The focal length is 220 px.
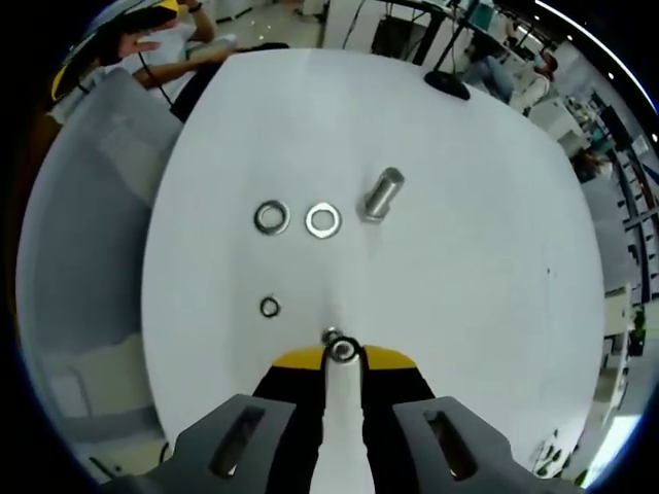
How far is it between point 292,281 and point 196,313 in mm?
102

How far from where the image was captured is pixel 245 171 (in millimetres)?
213

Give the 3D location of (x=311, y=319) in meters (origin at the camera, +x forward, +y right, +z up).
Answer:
(0.185, -0.023, -0.060)

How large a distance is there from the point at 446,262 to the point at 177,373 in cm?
30.8

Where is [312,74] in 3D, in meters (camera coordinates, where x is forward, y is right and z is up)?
(0.275, -0.042, 0.296)

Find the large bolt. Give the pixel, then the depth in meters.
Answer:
[379,196], 0.178 meters

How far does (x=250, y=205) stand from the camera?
20.4 cm

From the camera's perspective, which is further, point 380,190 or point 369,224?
point 369,224

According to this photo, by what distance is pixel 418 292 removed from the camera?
0.670ft

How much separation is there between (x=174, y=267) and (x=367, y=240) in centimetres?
20.0

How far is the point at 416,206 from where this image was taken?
229 mm

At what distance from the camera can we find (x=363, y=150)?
239 millimetres

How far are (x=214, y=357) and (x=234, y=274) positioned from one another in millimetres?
84

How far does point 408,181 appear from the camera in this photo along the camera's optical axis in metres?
0.236

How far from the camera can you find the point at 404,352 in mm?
188

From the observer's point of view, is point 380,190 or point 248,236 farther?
point 248,236

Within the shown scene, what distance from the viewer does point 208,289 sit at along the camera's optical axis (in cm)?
17.8

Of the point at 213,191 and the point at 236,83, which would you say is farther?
the point at 236,83
